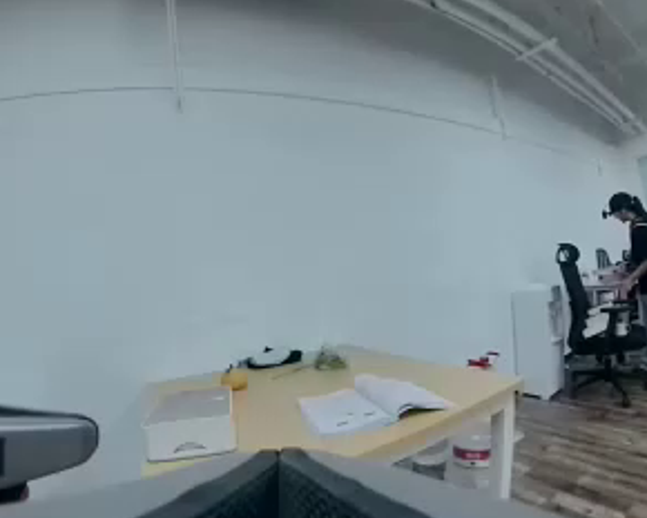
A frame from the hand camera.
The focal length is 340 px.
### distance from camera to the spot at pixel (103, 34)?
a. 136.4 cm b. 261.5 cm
a.

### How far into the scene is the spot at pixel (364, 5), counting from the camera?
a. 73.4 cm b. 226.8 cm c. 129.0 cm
b.

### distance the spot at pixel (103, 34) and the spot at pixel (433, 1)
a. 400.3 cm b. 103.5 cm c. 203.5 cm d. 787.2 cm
c.

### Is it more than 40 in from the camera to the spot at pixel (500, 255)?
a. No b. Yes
b.

